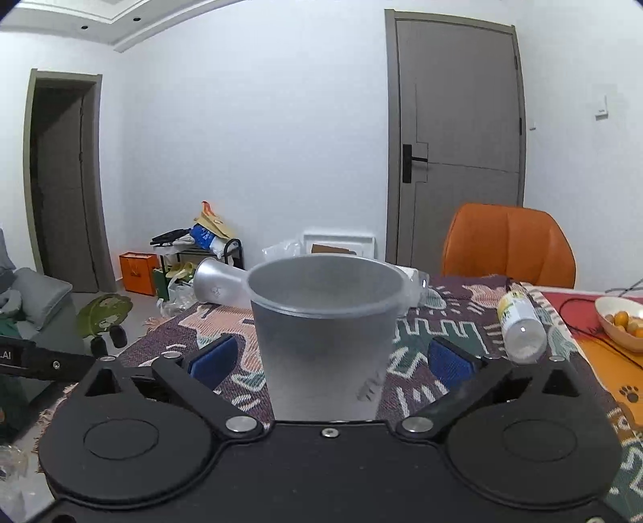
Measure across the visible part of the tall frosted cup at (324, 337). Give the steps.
Physical size ≈ 6.5 cm
Edges: (257, 337), (393, 337)
Size in pixels = 393 − 257 = 136 px
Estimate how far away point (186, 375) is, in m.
0.075
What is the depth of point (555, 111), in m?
1.011
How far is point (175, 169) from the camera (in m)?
1.947
